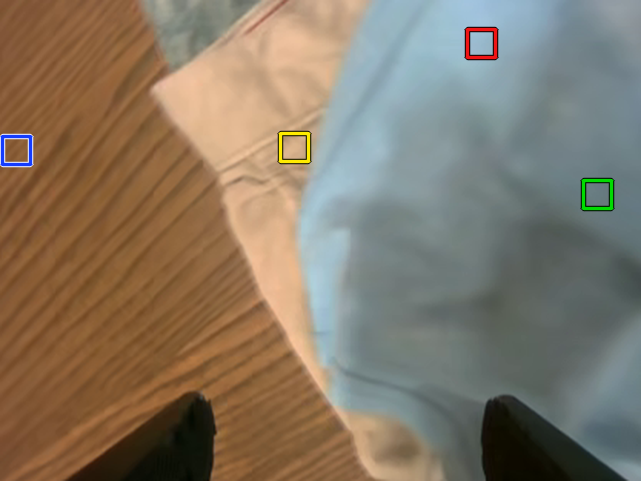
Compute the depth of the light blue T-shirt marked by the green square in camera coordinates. approximately 16.1 centimeters
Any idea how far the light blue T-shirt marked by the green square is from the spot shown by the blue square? approximately 26.3 centimeters
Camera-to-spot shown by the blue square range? approximately 25.5 centimeters
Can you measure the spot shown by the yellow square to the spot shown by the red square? approximately 7.4 centimeters
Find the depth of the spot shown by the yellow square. approximately 18.4 centimeters
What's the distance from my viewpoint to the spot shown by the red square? approximately 16.5 centimeters
